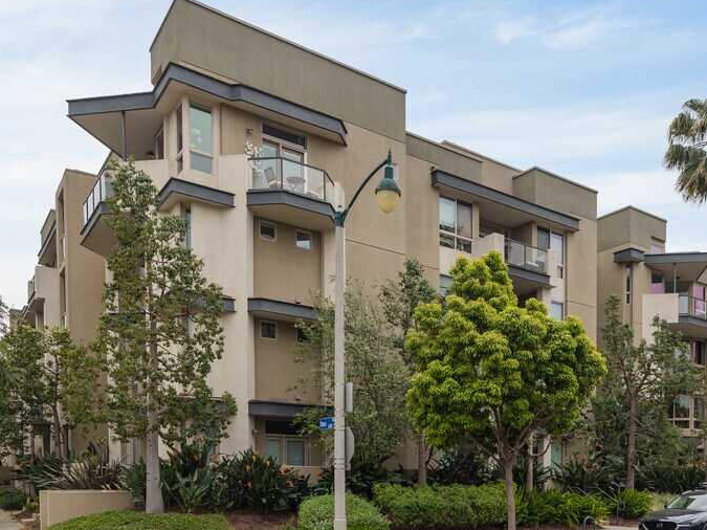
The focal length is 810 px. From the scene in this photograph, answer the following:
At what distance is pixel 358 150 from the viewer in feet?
85.9

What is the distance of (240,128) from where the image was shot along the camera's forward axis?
23487 mm

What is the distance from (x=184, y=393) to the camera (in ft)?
63.8

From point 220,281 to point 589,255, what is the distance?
18.1 m

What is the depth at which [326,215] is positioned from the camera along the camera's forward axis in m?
23.6

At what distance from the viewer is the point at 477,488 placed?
71.8ft

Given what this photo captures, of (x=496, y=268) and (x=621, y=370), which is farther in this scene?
(x=621, y=370)

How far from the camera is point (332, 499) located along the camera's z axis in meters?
19.1

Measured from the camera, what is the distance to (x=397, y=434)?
21.5 m

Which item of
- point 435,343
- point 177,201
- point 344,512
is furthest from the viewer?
point 177,201

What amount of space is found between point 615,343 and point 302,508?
1311cm

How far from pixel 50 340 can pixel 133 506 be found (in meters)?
10.7

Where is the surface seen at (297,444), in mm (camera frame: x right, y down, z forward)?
(-1598, 5259, 24043)

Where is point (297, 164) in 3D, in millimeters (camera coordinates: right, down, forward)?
(-1555, -2851, 23347)

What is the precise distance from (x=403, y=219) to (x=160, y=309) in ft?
32.9

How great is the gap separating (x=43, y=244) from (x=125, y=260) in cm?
2295

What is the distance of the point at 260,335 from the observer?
23.5 m

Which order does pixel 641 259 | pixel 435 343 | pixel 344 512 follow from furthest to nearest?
pixel 641 259
pixel 435 343
pixel 344 512

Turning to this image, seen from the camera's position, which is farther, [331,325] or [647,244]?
[647,244]

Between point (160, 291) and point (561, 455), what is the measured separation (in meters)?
18.1

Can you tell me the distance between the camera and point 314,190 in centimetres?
2367

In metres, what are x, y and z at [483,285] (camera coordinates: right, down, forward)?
(3.15, 0.49, 19.46)

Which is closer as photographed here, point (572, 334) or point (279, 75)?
point (572, 334)
